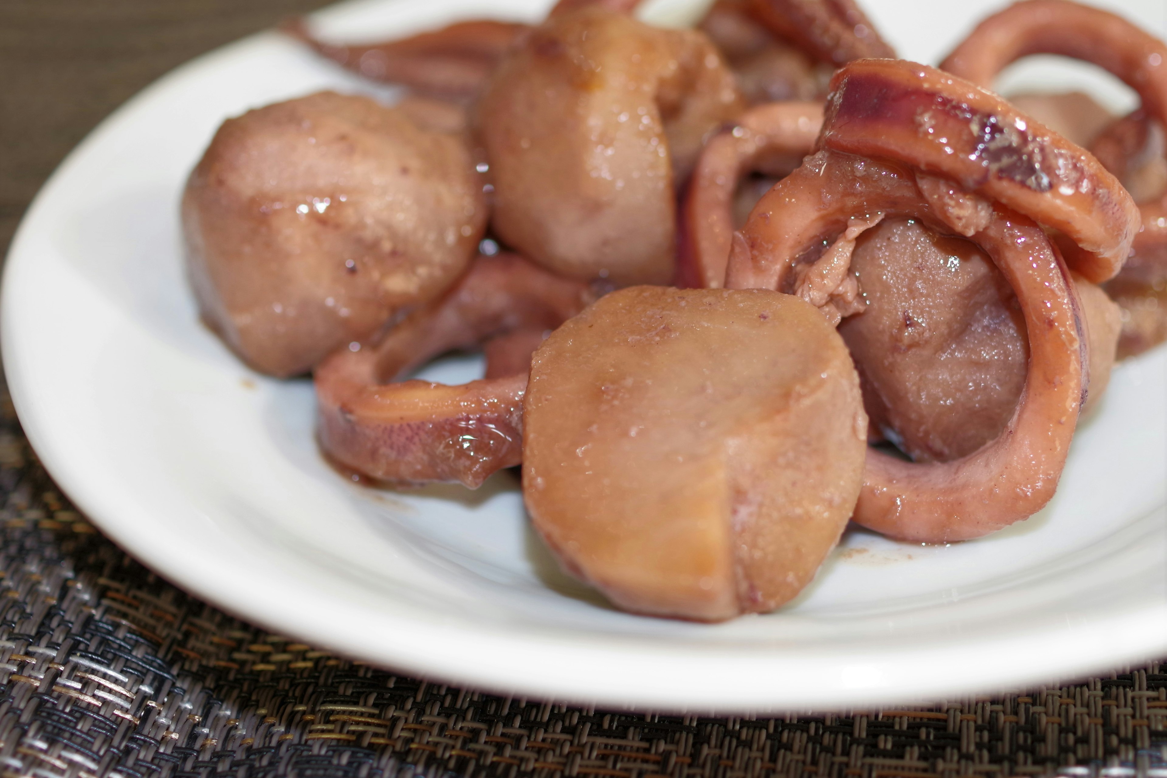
(1) Not the length, the width: how wide is the peeled potato chunk near (693, 448)?
a: 3.6 inches
b: 2.4 inches
c: 1.6 inches
Solution: c
(2) i need the depth for the peeled potato chunk near (693, 448)
a: 8.6 inches
b: 6.1 inches
Solution: b
